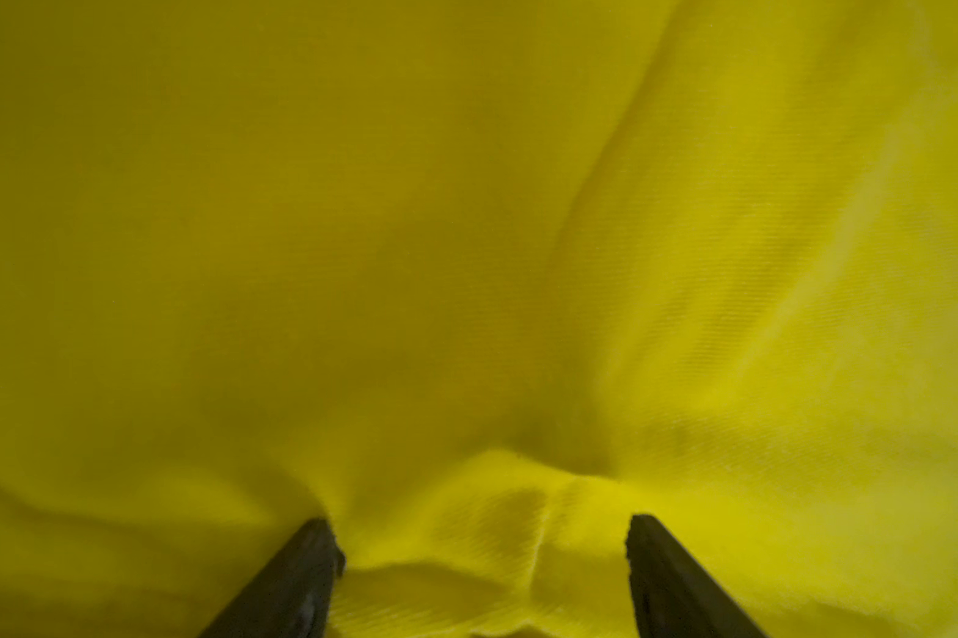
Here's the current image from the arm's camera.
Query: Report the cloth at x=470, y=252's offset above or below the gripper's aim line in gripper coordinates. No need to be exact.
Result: Move the gripper 0.06 metres up.
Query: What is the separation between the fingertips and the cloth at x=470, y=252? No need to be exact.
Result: Looks like 0.06 metres.
